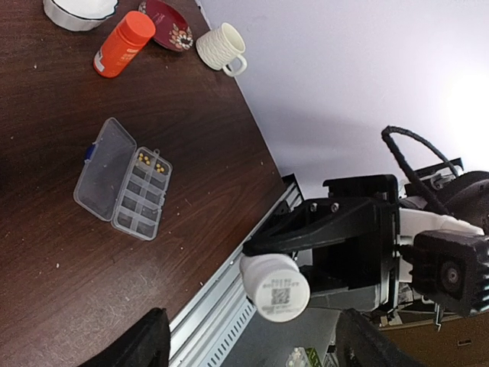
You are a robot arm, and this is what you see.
[request] Which direction should the orange bottle at (136,28) be pushed, away from the camera or toward the camera, so it ends up the same distance from the lens as the white bottle cap at (273,283)?
[reply] Toward the camera.
[request] False or true: from the camera, it is false that the orange bottle at (136,28) is left of the white bottle cap at (273,283)?
[reply] False.
[request] Rotate the picture so its right edge becomes the top. Is the orange bottle at (136,28) now below or above the white bottle cap at (273,283)?
[reply] Below.
